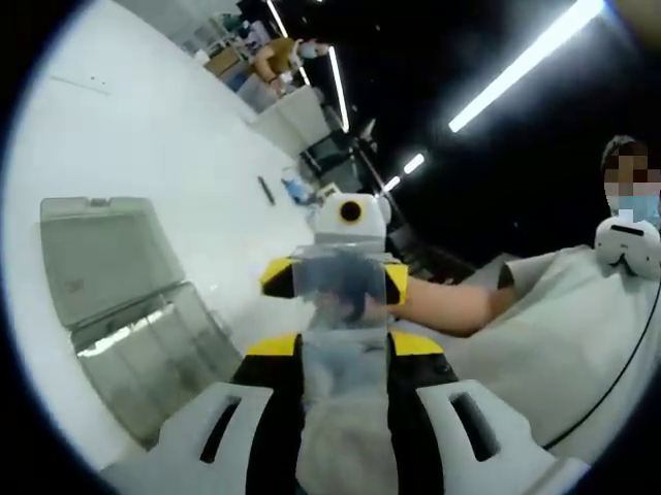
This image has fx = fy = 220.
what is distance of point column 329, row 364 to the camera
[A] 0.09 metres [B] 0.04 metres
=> [A] 0.09 metres
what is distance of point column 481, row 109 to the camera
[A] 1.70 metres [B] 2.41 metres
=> [A] 1.70 metres
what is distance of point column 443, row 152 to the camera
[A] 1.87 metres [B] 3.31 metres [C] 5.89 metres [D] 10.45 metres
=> [B] 3.31 metres
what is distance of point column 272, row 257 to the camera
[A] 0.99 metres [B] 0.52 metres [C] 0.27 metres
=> [B] 0.52 metres
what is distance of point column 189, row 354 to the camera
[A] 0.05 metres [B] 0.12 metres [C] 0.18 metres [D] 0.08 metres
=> [C] 0.18 metres
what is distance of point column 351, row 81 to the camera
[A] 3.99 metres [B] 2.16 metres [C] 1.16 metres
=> [A] 3.99 metres
